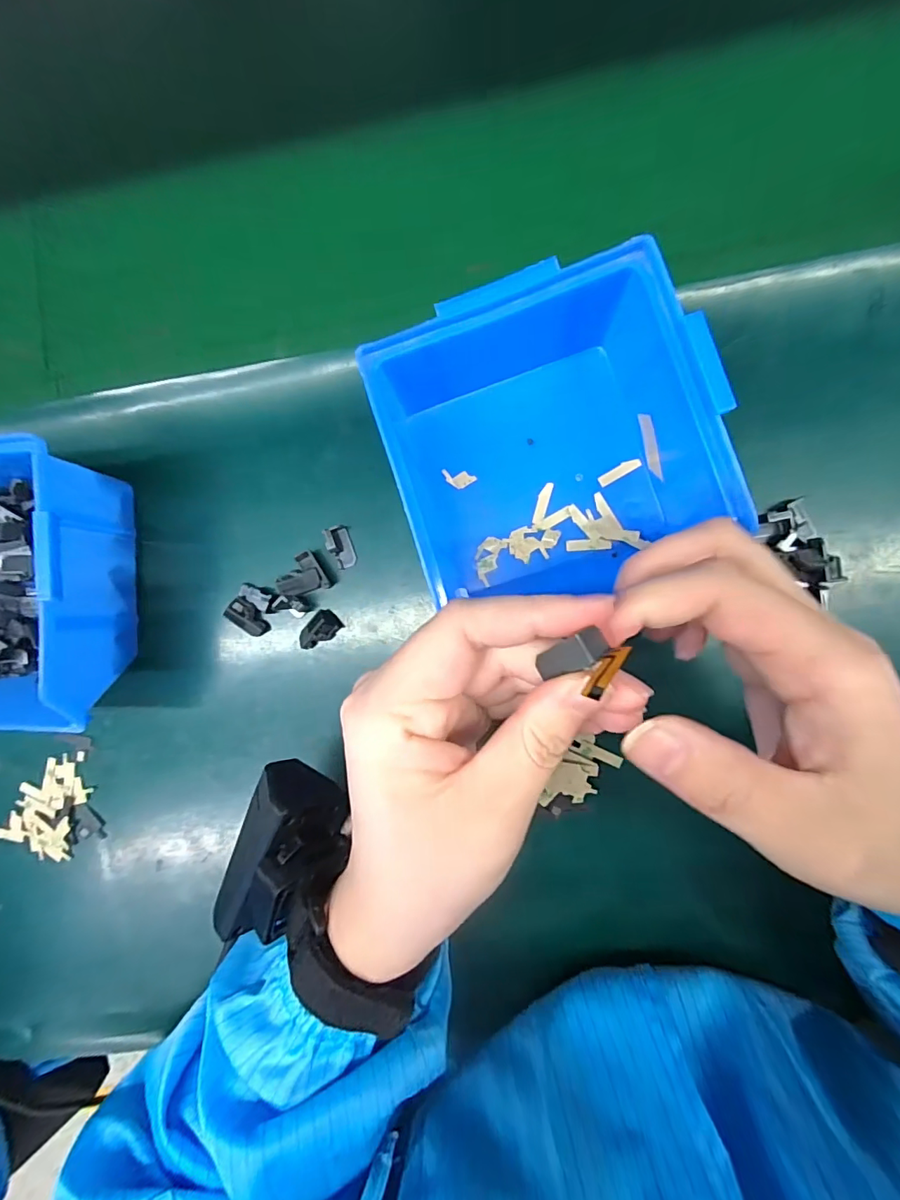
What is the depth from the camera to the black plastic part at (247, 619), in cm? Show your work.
Edges: (229, 603), (268, 632)
Actual size parallel to the image plane ~ 2.6 cm
Size in the image = sqrt((268 - 229)**2 + (632 - 603)**2) = 49 px
Focal length ~ 490 px
Depth = focal length * actual size / size in the image = 490 * 2.6 / 49 = 26.0 cm
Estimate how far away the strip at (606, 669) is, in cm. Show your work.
Edges: (624, 645), (586, 698)
Actual size parallel to the image plane ~ 1.7 cm
Size in the image = sqrt((624 - 586)**2 + (698 - 645)**2) = 65 px
Depth = focal length * actual size / size in the image = 490 * 1.7 / 65 = 12.8 cm
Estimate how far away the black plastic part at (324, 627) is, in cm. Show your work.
Edges: (335, 613), (301, 649)
Actual size parallel to the image plane ~ 2.6 cm
Size in the image = sqrt((335 - 301)**2 + (649 - 613)**2) = 50 px
Depth = focal length * actual size / size in the image = 490 * 2.6 / 50 = 25.5 cm
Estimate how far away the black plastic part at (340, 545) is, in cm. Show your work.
Edges: (331, 527), (348, 569)
Actual size parallel to the image plane ~ 2.4 cm
Size in the image = sqrt((348 - 331)**2 + (569 - 527)**2) = 45 px
Depth = focal length * actual size / size in the image = 490 * 2.4 / 45 = 26.1 cm
